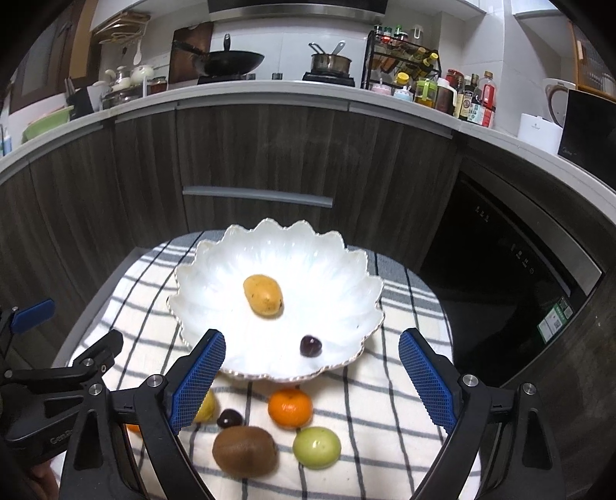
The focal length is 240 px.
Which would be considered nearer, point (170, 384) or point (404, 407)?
point (170, 384)

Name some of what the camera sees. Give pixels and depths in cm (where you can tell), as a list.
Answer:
- dark cherry (310, 344): 27.0 cm
- black appliance (501, 288): 41.8 cm
- white scalloped bowl (215, 326)
- green fruit (317, 447): 16.1 cm
- kiwi (244, 454): 14.2 cm
- checked cloth (385, 383): 25.8 cm

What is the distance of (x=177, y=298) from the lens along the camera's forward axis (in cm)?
27.0

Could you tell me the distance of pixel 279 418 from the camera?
192 mm

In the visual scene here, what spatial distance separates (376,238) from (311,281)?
1.950ft

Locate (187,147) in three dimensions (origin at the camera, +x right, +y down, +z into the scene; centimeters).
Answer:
(-44.6, -38.7, 74.7)

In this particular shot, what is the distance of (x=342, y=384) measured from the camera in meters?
0.26

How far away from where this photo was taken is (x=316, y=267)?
39.8 centimetres

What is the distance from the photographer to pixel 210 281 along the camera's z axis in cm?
34.5

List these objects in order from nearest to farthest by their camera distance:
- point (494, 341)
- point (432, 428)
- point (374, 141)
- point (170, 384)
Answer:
point (170, 384) < point (432, 428) < point (494, 341) < point (374, 141)

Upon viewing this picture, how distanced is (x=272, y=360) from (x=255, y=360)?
0.02m

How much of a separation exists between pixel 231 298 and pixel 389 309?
9.99 inches

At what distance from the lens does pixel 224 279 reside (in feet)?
1.19

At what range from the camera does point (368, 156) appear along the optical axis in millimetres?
733

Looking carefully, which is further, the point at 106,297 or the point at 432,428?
the point at 106,297

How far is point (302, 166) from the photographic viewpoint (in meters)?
0.78

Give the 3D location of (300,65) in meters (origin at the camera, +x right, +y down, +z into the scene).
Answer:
(-0.044, -1.011, 1.010)

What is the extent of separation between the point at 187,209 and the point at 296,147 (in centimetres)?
51.6
